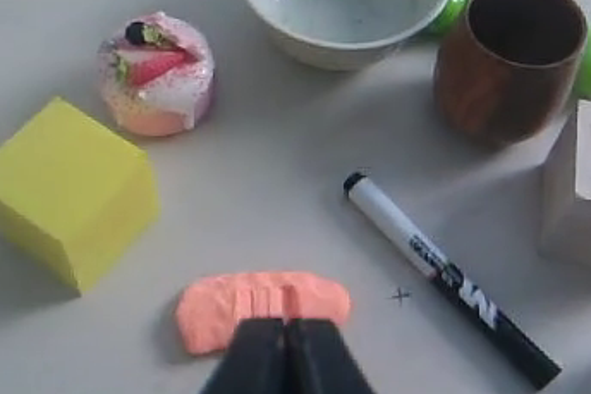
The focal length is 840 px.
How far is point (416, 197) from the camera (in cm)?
47.5
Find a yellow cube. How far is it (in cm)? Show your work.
Pixel: (69, 193)
Opposite edges: (12, 137), (128, 243)
Apparent size = √((128 - 12)² + (243 - 137)²) = 157 px
True size ≈ 7.8 cm
Distance = focal length · true size / apparent size = 840 · 7.8 / 157 = 41.7 cm
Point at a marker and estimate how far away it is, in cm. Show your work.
Pixel: (420, 250)
Opposite edges: (348, 177), (551, 380)
Apparent size = √((551 - 348)² + (380 - 177)²) = 287 px
True size ≈ 14.5 cm
Distance = focal length · true size / apparent size = 840 · 14.5 / 287 = 42.4 cm
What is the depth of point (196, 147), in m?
0.485
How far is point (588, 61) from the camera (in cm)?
49.9
